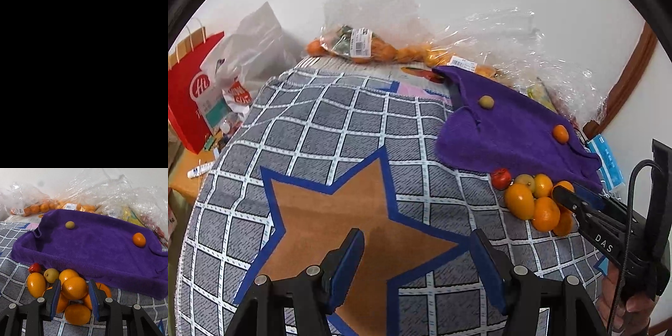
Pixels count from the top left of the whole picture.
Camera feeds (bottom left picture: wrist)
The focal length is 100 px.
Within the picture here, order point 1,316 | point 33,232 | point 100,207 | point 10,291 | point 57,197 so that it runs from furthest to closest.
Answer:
point 57,197, point 100,207, point 33,232, point 10,291, point 1,316

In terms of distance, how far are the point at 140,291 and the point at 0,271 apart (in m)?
0.291

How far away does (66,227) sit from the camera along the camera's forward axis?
26.1 cm

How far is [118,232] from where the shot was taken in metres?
0.280

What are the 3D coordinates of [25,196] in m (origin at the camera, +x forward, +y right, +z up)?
(0.258, -0.204, 0.210)

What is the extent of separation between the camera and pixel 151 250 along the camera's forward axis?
0.741 ft

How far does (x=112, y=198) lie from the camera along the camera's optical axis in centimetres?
31.4

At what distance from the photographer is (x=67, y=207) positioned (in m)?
0.339

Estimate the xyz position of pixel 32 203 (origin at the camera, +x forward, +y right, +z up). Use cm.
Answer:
(29.1, -18.8, 18.6)

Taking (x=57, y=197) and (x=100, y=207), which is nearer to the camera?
(x=100, y=207)

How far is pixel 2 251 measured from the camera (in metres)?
0.191

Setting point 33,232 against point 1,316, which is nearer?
point 1,316

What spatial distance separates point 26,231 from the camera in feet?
0.843

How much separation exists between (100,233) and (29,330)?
0.877 ft

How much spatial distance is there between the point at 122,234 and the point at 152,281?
0.177 meters

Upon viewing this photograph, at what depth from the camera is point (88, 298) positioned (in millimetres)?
116

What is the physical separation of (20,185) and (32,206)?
0.125m
